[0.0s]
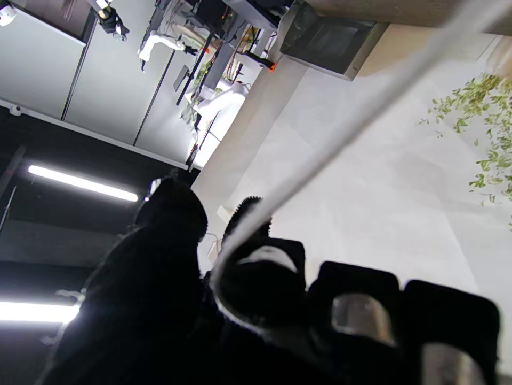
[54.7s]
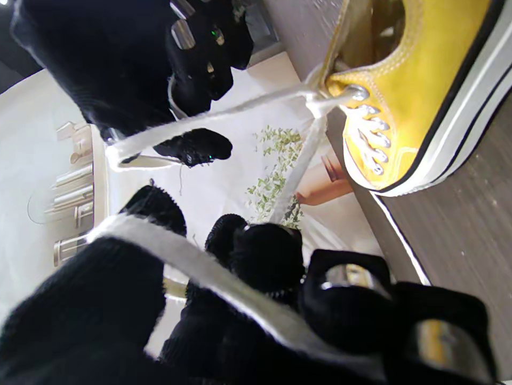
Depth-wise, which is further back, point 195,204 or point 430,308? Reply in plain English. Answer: Point 195,204 is more distant.
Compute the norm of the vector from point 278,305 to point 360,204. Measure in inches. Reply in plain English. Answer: They're about 18.5 inches apart.
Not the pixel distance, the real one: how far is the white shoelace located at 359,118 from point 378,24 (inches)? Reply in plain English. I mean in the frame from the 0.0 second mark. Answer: Straight line: 7.4 inches.
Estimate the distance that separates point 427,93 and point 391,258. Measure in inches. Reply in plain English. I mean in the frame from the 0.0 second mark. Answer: Straight line: 10.7 inches.
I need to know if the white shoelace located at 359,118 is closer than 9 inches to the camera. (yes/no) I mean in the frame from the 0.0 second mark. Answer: no
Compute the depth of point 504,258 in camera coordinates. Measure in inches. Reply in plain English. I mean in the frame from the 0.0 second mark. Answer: About 12.8 inches.
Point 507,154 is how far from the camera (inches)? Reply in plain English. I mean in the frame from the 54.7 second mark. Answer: It's about 5.2 inches away.
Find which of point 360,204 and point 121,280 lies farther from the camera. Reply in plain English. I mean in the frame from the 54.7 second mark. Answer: Point 360,204, by depth.
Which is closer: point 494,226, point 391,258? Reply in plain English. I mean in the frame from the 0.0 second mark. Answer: It looks like point 494,226 is nearer.
